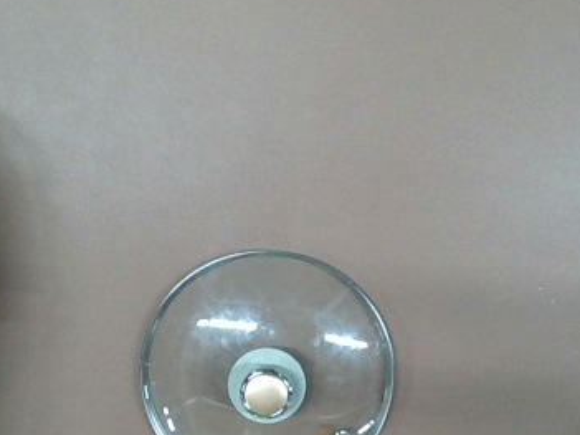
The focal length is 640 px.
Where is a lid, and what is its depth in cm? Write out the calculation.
Position in the image: (268, 376)
Edge pixels: (141, 372), (392, 372)
Size in the image = 392 - 141 = 251 px
Actual size ≈ 23.8 cm
Distance from the camera = focal length · actual size / size in the image = 640 · 23.8 / 251 = 60.7 cm
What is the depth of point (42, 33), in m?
0.566
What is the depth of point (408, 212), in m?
0.589
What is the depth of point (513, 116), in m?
0.574
